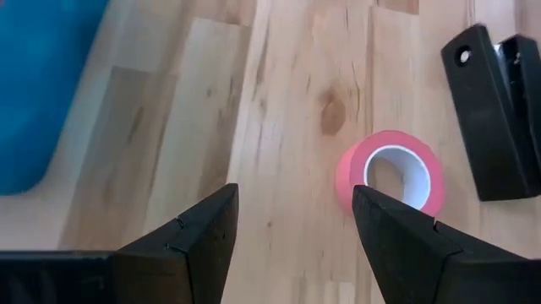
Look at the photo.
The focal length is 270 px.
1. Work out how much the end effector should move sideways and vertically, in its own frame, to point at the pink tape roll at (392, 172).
Aligning the claw with the pink tape roll at (392, 172) in the tool frame takes 74 millimeters right and 22 millimeters down.
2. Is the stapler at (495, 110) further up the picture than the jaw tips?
Yes.
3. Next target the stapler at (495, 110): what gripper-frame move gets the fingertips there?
About 138 millimeters right, 22 millimeters up and 84 millimeters forward.
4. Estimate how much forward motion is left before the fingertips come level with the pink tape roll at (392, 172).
It's 79 millimeters.
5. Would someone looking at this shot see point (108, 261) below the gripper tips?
Yes.
